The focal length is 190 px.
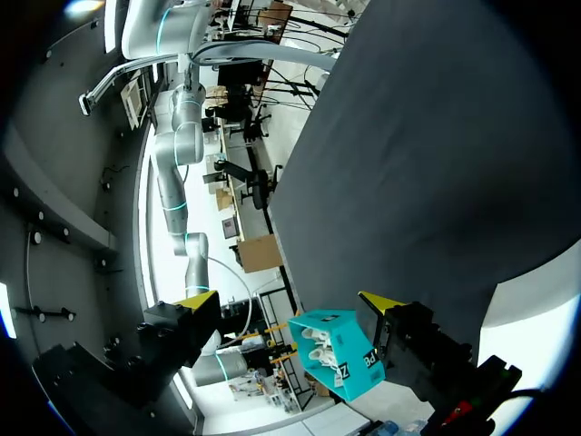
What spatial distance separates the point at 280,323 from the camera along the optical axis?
3157 mm

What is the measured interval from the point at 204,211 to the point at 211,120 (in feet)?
7.519

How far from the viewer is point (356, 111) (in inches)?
16.47

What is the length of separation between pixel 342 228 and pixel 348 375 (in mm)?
464

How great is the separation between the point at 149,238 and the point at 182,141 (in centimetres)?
340.2

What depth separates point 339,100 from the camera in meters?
0.462

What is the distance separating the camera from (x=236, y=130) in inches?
116.50

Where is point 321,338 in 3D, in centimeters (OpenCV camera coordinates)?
(12.8, 44.5, 63.5)

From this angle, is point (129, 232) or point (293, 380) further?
point (293, 380)

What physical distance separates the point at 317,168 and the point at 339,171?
0.123 m

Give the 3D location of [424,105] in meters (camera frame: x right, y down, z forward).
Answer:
(0.262, -0.225, 0.247)

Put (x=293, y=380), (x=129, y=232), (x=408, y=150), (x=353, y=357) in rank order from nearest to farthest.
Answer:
1. (x=408, y=150)
2. (x=353, y=357)
3. (x=129, y=232)
4. (x=293, y=380)

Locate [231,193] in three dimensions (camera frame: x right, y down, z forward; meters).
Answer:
(-1.025, -0.513, 3.296)

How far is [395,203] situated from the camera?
0.383 m

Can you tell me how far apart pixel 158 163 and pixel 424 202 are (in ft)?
2.376

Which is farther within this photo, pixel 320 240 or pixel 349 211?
pixel 320 240

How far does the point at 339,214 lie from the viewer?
0.586m

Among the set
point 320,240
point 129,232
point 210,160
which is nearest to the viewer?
point 320,240

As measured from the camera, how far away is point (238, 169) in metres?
2.564

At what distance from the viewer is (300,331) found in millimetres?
796

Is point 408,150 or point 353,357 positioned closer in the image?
point 408,150

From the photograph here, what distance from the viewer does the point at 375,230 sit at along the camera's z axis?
457 millimetres

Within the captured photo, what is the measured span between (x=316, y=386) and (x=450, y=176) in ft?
11.957
